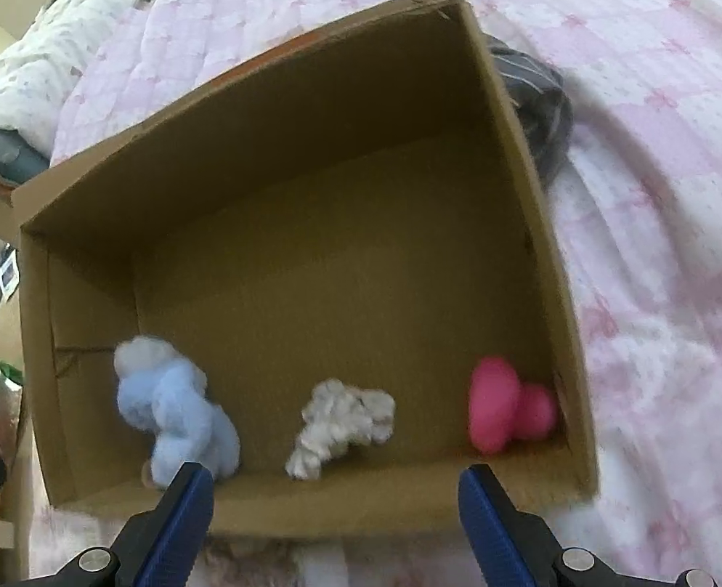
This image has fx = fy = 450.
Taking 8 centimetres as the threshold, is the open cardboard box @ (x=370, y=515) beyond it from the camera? yes
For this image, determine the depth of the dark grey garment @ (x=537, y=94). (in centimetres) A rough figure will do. About 23 centimetres.
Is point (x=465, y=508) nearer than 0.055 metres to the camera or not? no
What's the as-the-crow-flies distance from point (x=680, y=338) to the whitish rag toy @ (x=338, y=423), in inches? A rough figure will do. Just about 8 inches.
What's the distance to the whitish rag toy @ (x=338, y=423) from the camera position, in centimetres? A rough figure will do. I'd say 21 centimetres.
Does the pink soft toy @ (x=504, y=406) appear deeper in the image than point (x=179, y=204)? no
